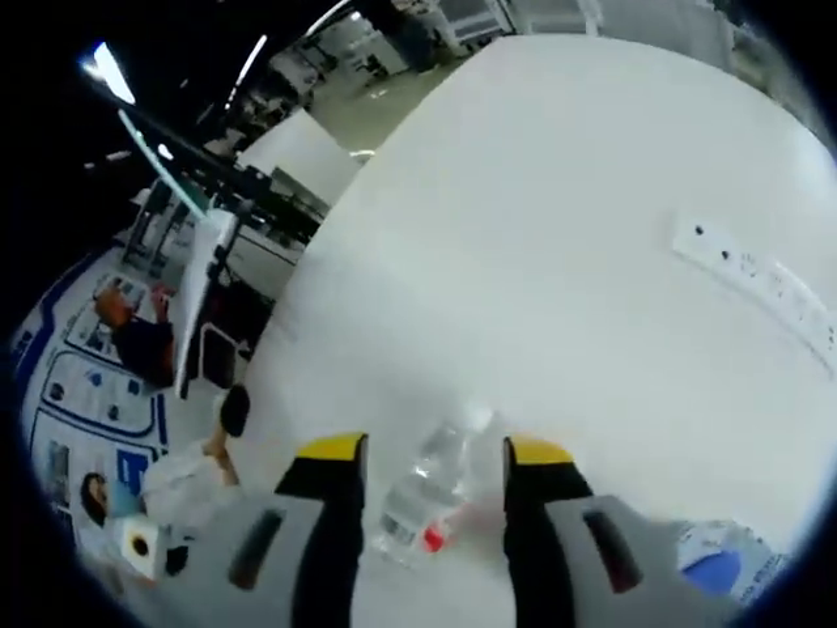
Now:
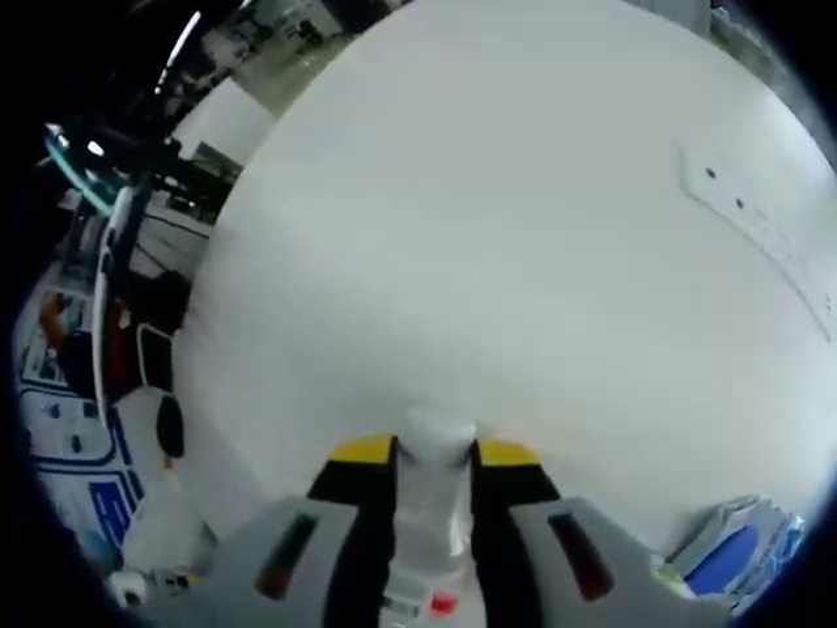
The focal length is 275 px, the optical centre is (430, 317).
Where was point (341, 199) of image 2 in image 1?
[409, 248]
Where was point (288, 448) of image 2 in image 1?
[345, 423]
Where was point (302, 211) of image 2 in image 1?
[379, 252]
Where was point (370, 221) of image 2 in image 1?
[428, 267]
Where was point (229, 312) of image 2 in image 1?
[312, 319]
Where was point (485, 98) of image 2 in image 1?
[517, 173]
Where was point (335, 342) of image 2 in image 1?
[395, 348]
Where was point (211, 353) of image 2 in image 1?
[289, 349]
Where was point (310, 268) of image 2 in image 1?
[383, 296]
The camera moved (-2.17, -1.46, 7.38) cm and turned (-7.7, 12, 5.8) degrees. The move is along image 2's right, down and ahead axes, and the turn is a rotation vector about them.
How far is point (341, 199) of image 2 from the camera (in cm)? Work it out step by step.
Match in image 1: (409, 248)
Lens distortion: too large to triangulate
Depth by eye ~ 18.7 cm
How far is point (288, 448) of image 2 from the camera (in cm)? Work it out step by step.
Match in image 1: (345, 423)
Lens distortion: too large to triangulate
Depth by eye ~ 17.1 cm
